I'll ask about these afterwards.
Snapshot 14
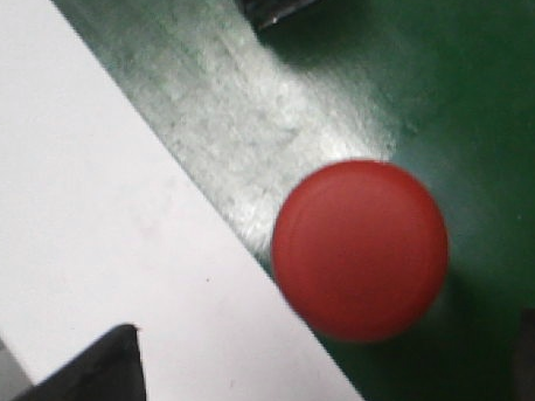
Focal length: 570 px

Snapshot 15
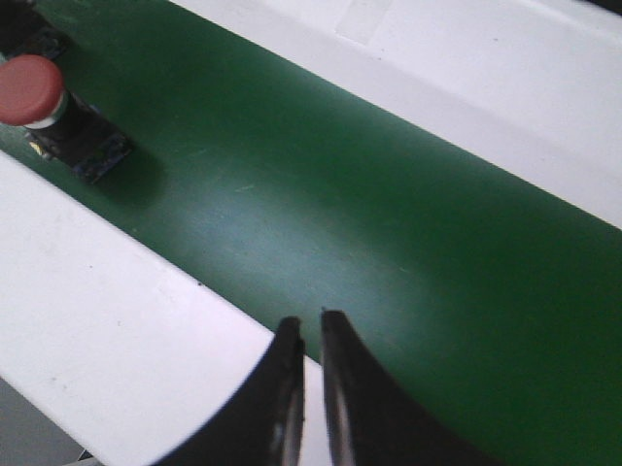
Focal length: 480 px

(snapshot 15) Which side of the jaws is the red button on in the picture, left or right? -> left
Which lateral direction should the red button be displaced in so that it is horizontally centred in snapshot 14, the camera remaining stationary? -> left
